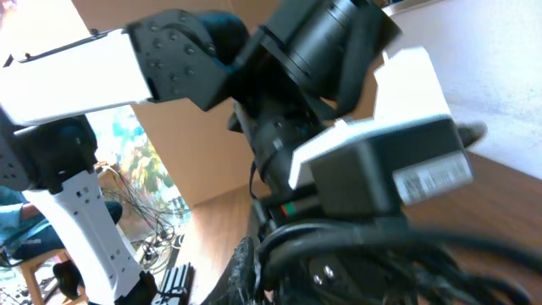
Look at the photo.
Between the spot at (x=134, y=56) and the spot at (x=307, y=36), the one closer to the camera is the spot at (x=307, y=36).
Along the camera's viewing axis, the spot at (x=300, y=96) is 19 cm out.
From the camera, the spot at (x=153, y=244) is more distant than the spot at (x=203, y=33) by 227 cm.
